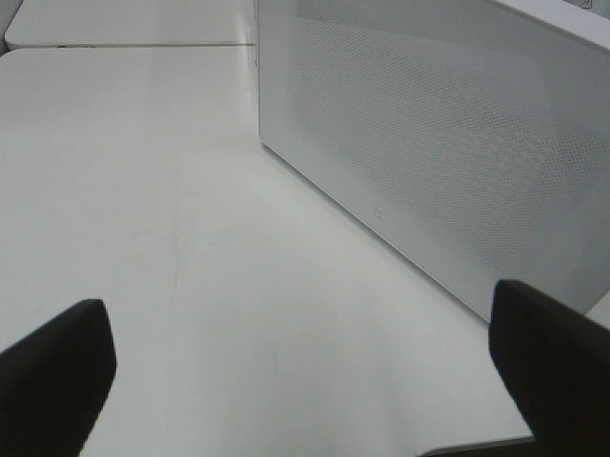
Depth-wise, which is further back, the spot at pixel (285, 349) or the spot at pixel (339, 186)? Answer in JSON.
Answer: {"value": "spot at pixel (339, 186)"}
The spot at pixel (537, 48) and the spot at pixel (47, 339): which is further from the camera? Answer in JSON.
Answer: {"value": "spot at pixel (537, 48)"}
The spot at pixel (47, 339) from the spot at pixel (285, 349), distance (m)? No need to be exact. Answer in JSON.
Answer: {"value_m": 0.31}
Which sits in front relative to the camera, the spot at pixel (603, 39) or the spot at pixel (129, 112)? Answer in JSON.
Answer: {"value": "spot at pixel (603, 39)"}
